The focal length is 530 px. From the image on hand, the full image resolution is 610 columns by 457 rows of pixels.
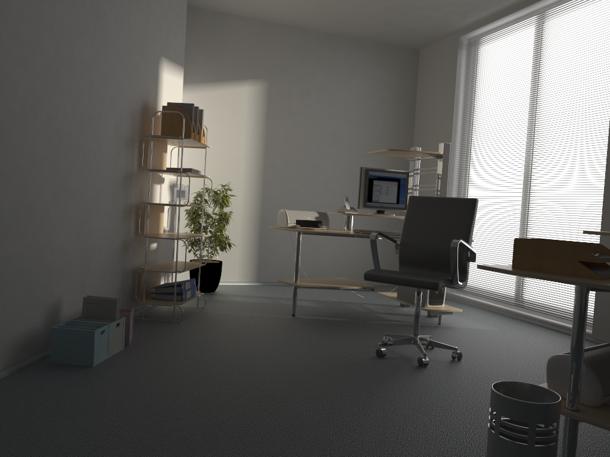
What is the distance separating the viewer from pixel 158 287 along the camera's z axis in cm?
409

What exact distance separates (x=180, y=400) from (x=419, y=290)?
66.7 inches

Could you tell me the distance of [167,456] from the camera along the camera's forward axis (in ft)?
6.16

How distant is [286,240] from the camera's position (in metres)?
6.18

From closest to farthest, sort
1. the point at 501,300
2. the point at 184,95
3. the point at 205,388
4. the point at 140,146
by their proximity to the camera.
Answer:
the point at 205,388 < the point at 140,146 < the point at 501,300 < the point at 184,95

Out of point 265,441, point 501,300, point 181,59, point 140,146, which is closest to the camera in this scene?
point 265,441

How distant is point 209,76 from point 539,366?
4314 mm

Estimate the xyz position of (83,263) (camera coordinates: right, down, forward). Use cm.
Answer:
(-139, 22, 331)

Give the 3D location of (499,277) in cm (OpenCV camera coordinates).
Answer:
(200, 50, 542)

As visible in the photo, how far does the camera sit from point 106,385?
8.37 ft

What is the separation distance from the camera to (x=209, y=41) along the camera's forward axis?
18.8ft

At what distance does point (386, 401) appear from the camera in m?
2.56

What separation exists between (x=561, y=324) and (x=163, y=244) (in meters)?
3.50

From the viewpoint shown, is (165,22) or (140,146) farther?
(165,22)

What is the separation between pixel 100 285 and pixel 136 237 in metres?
0.61

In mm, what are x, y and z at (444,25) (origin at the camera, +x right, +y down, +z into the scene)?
(1520, -2216, 5772)

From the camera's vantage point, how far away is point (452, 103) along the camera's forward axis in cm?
598

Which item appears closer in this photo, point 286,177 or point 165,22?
point 165,22

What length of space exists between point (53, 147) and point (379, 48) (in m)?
4.57

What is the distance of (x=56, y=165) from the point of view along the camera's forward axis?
2.96 metres

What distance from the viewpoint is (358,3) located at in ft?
17.3

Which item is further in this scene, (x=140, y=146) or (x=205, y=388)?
(x=140, y=146)

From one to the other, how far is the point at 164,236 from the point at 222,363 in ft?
4.44
